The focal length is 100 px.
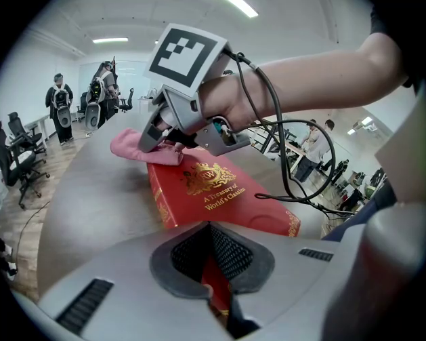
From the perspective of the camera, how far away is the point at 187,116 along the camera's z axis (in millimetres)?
95

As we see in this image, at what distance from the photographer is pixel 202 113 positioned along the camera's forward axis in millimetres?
95

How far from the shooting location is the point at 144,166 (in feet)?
0.723

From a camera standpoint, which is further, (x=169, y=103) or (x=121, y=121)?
(x=121, y=121)

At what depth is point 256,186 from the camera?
0.192 metres

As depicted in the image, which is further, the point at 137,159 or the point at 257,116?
the point at 137,159

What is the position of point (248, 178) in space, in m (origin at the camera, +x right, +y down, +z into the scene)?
(0.076, 0.016, 0.210)

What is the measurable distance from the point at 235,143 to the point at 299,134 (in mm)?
5311

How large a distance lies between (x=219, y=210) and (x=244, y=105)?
0.448 feet

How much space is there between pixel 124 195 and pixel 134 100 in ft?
16.151

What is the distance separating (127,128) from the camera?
0.522ft

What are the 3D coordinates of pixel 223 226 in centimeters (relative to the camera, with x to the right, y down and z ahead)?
(1.0, 5.6, 9.4)

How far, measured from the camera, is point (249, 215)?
0.444 ft

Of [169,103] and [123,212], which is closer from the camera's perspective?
[169,103]

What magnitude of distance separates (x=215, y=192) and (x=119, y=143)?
193mm

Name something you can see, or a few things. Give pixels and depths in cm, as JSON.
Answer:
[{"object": "cloth", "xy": [126, 144], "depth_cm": 14.6}]

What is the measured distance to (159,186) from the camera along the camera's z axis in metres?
0.133

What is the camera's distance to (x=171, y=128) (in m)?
0.124
